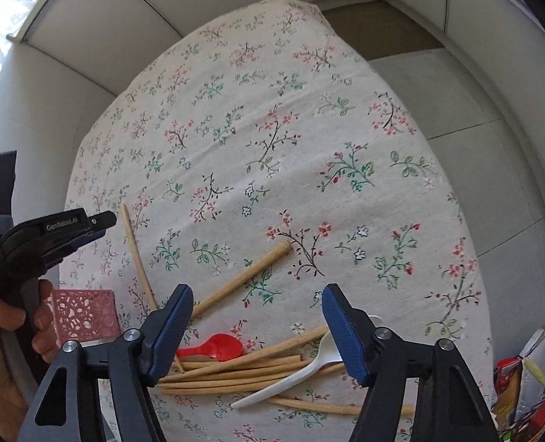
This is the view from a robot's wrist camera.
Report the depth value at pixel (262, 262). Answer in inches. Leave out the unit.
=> 7.6
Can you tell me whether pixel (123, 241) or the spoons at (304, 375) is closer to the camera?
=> spoons at (304, 375)
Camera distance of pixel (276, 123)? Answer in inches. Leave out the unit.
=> 8.8
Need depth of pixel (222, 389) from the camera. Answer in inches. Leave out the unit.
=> 6.8
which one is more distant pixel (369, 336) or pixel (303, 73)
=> pixel (303, 73)
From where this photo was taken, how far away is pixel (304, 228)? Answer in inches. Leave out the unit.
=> 7.4
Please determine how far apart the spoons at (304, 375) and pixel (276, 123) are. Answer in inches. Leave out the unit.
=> 9.1
